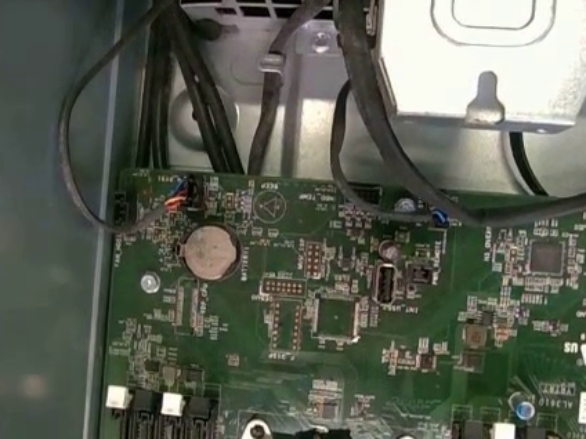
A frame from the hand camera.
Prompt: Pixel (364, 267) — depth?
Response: 20.4 cm from the camera.

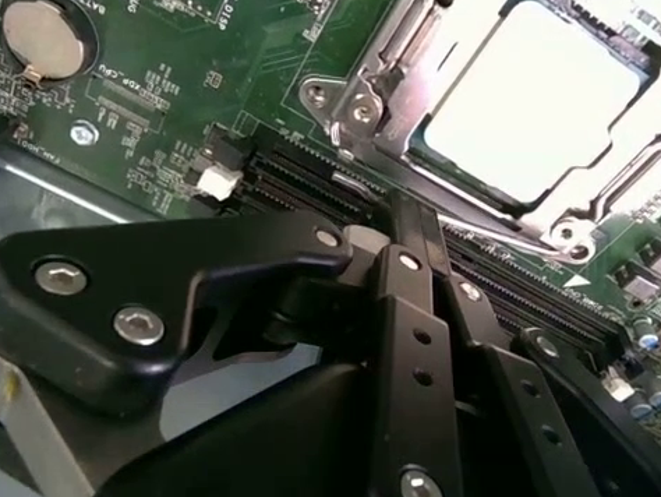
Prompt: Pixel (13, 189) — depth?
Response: 16.3 cm from the camera.

